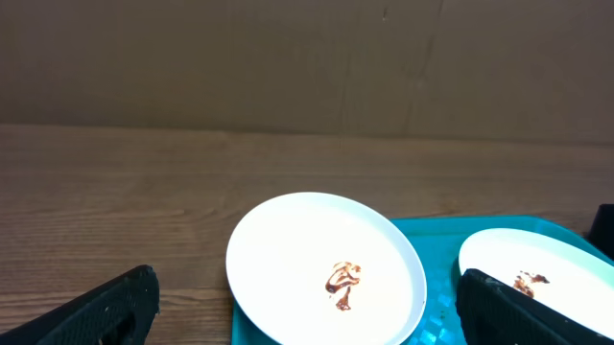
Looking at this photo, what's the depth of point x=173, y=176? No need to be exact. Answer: 0.44 m.
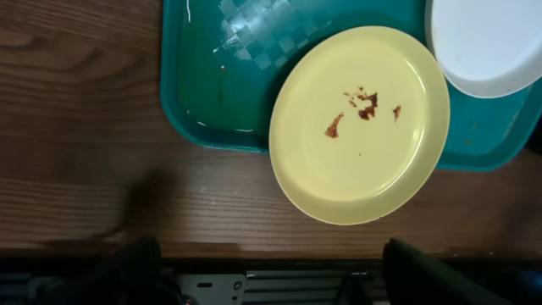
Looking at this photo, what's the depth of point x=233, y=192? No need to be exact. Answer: 0.28 m.
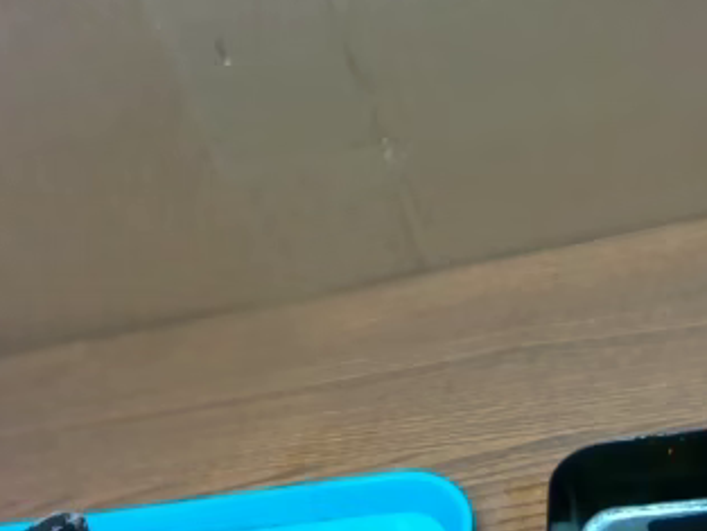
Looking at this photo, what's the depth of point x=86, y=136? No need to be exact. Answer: 0.69 m.
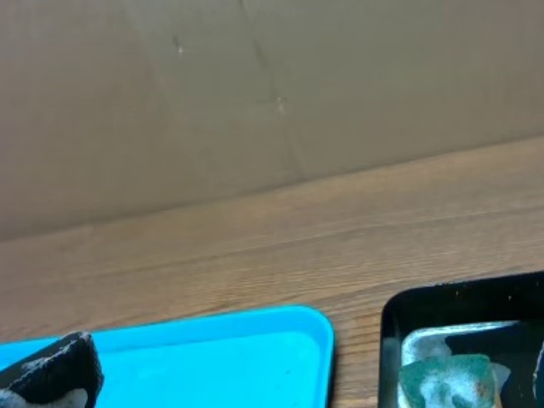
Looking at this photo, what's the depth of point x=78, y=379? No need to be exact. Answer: 0.09 m.
